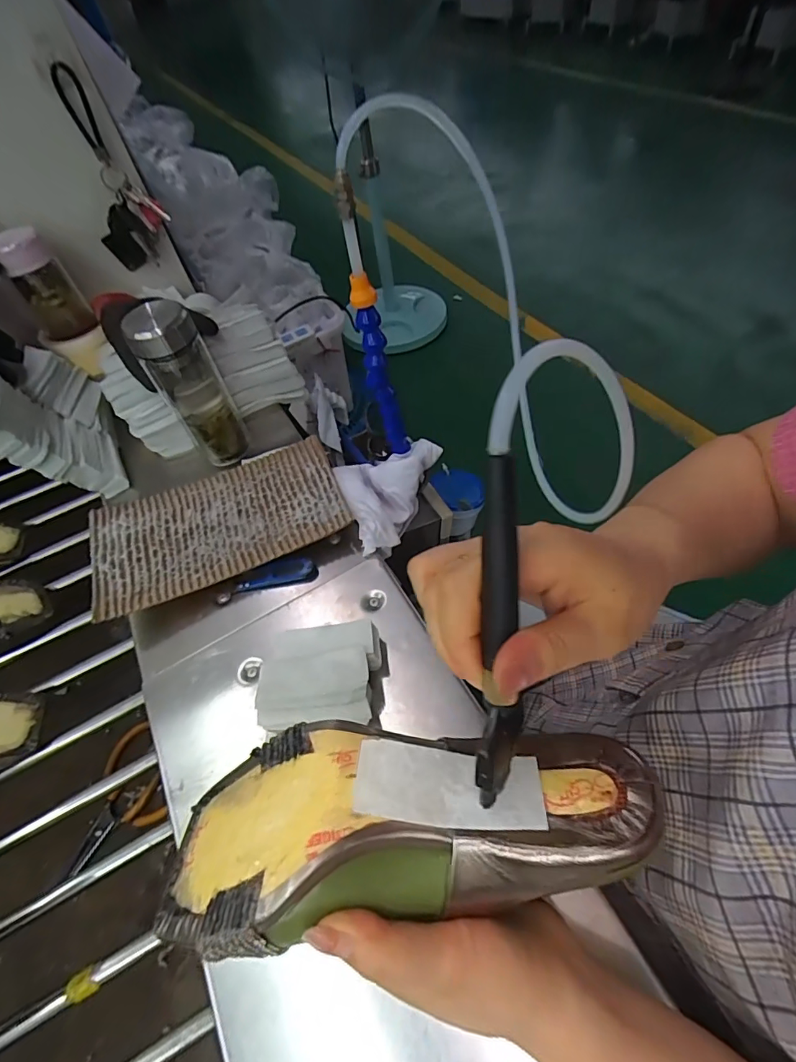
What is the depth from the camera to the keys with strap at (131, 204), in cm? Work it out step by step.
Opposite edges: (49, 66), (160, 237)
Real size across the view ≈ 23.9 cm
Apparent size = √((160 - 49)² + (237 - 66)²) = 204 px
Focal length ≈ 470 px
Distance from the camera = focal length · real size / apparent size = 470 · 23.9 / 204 = 55.1 cm
